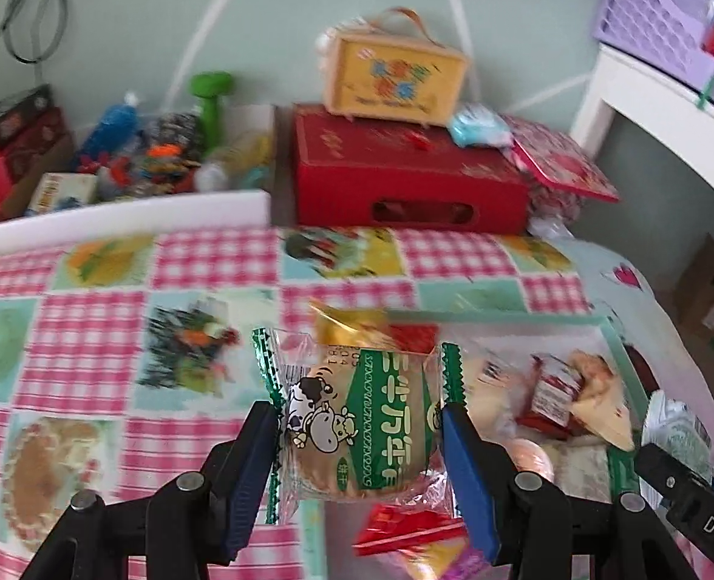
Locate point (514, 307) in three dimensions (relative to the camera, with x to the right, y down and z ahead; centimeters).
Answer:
(16.0, 1.7, 35.7)

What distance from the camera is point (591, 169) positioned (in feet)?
1.822

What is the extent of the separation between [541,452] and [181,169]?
0.558 m

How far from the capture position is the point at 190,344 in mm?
285

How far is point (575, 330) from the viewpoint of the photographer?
33.6 centimetres

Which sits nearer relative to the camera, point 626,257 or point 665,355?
point 665,355

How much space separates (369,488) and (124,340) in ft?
0.882

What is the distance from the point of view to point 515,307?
357 millimetres

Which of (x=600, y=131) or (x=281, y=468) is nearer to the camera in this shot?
(x=281, y=468)

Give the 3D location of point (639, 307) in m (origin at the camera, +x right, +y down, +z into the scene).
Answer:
(0.375, 0.016, 0.392)

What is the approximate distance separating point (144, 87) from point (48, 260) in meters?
0.386

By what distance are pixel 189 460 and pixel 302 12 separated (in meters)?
0.631

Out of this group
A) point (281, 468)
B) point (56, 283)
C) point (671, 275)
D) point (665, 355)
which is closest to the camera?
point (281, 468)

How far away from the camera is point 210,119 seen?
1.787 feet

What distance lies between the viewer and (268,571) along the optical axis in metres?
0.178

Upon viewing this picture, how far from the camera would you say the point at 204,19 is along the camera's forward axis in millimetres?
455

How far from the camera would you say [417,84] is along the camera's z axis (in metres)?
0.515

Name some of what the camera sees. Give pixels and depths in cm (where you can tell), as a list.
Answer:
- red-and-yellow wrapper (418, 542): 16.7 cm
- red sachet (548, 396): 26.0 cm
- white shelf (691, 123)
- checked tablecloth (71, 335): 26.4 cm
- clear wrapper (363, 432)
- yellow handled case (393, 74): 50.0 cm
